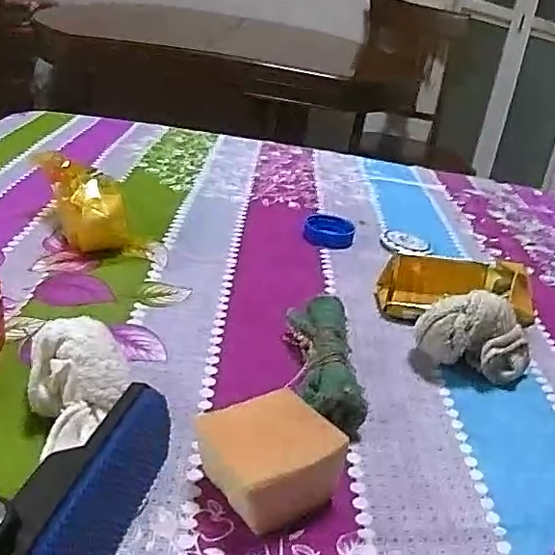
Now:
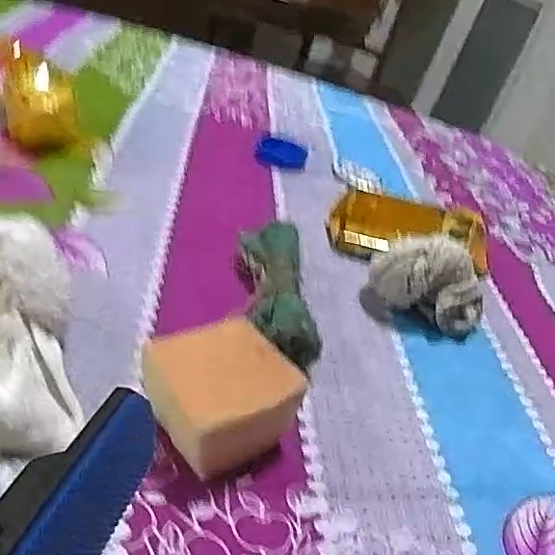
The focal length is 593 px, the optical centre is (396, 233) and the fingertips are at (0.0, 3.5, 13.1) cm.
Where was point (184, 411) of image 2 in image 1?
[234, 472]
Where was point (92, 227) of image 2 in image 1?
[151, 319]
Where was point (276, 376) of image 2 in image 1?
[319, 436]
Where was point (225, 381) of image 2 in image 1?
[272, 443]
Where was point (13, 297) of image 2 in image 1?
[78, 387]
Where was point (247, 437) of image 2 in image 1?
[295, 492]
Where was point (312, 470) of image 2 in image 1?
[362, 520]
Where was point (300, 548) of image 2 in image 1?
out of view
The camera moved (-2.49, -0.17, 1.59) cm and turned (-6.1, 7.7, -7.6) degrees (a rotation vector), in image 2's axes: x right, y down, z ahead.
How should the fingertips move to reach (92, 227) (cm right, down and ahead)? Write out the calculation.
Same point in image 1: (151, 319)
Lens distortion: too large to triangulate
Depth ≈ 26.7 cm
Right of the camera ≈ -15.1 cm
Down from the camera ≈ -0.3 cm
From the fingertips = (right, down, depth) − fingertips = (-15.1, -0.3, 26.7) − (0.0, 3.5, 13.1) = (-15.1, -3.8, 13.6) cm
Is that point where the fingertips would close? no
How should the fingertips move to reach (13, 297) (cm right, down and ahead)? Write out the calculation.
Same point in image 1: (78, 387)
Lens distortion: too large to triangulate
Depth ≈ 17.1 cm
Right of the camera ≈ -13.1 cm
Down from the camera ≈ 2.2 cm
From the fingertips = (right, down, depth) − fingertips = (-13.1, 2.2, 17.1) − (0.0, 3.5, 13.1) = (-13.1, -1.3, 4.0) cm
Is that point where the fingertips would close? no
